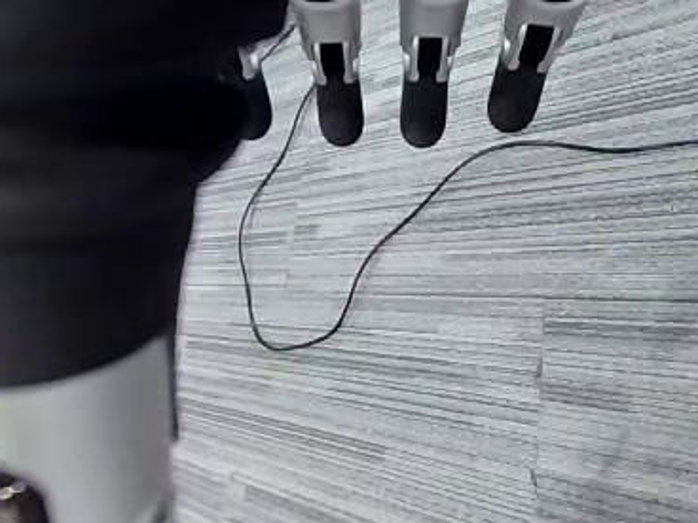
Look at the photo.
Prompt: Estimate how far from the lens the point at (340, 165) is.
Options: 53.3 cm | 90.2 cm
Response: 90.2 cm

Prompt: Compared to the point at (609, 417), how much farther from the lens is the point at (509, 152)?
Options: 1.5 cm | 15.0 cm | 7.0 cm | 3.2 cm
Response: 15.0 cm

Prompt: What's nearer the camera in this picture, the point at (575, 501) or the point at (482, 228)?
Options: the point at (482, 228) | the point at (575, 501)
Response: the point at (575, 501)

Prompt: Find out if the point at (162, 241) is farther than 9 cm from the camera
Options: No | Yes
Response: No

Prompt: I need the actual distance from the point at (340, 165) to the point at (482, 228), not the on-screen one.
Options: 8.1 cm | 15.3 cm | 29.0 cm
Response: 29.0 cm

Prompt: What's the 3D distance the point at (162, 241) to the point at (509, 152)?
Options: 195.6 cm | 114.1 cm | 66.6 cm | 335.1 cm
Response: 66.6 cm

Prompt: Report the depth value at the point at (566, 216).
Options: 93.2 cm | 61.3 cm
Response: 61.3 cm

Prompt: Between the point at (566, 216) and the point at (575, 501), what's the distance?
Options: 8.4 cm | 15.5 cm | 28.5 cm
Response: 28.5 cm

